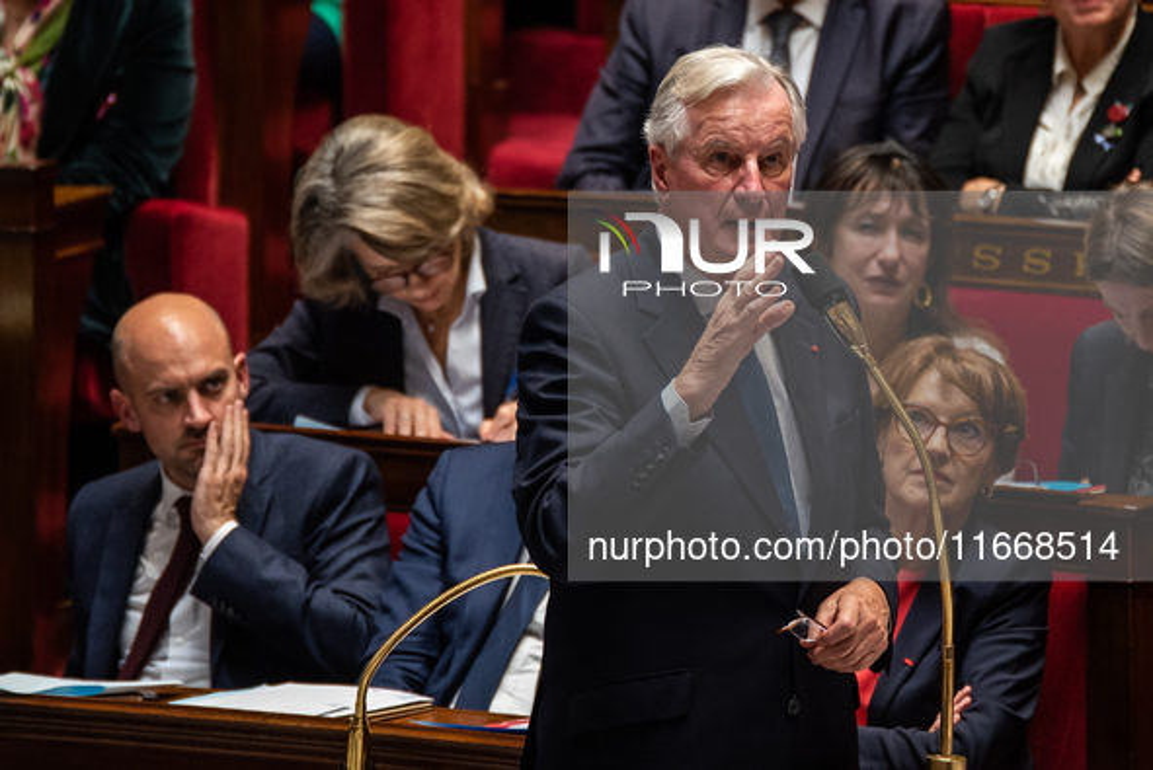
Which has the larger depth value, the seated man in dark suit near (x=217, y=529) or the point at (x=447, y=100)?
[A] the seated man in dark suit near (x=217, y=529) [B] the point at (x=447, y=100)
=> B
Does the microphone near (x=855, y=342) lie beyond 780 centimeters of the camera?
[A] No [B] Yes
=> A
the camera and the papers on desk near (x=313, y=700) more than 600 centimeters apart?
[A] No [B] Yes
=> A
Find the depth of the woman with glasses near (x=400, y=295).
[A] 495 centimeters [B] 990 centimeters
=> A
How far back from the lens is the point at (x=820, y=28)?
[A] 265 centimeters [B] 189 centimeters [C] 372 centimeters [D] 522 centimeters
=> D
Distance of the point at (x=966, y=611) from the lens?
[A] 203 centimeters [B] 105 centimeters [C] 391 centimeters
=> C
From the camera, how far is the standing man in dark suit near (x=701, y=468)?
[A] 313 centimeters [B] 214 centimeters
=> A
